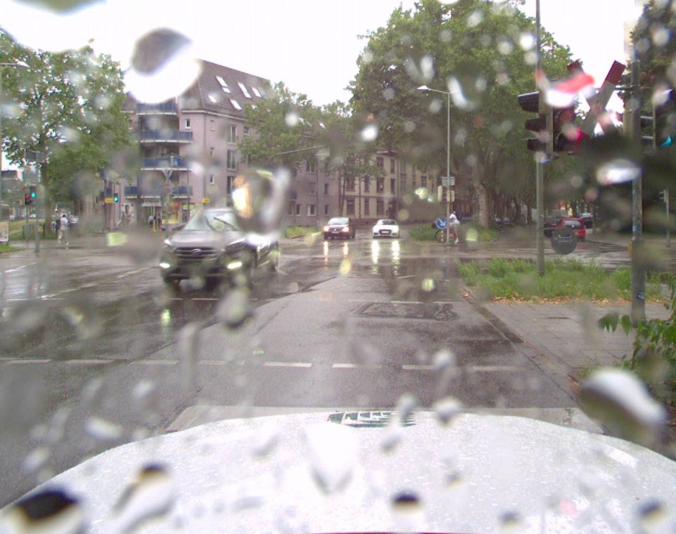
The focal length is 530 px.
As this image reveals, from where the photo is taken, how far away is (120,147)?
1487 inches

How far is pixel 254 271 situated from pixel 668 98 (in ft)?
26.7

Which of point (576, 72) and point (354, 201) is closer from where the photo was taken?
point (576, 72)

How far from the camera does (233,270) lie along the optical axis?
11.1 metres

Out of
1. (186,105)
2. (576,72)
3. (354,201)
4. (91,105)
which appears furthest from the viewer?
(354,201)

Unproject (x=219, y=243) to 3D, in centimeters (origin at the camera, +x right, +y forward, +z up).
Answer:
(-241, 1104, 50)

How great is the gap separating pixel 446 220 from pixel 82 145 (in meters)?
23.8

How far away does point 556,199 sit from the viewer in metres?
7.02

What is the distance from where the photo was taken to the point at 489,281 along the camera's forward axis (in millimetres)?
10366

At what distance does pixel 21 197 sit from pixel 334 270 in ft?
95.4

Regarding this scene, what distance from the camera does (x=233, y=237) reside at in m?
11.1

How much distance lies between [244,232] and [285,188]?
55562mm

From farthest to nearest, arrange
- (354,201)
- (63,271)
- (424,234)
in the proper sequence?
1. (354,201)
2. (424,234)
3. (63,271)

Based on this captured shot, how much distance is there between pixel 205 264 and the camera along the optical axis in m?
11.0

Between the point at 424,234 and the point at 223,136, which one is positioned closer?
the point at 424,234

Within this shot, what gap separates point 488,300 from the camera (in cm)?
917

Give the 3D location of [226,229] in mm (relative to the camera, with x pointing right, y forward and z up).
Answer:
(-2281, 11027, 785)

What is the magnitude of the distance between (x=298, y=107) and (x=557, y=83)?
50.6 metres

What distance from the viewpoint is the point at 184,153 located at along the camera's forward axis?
53456mm

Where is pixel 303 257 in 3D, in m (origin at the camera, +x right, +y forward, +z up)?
(-1.13, 18.01, 0.36)

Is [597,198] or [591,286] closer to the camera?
[591,286]

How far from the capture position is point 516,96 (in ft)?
22.7

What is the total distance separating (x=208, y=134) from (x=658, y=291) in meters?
50.1
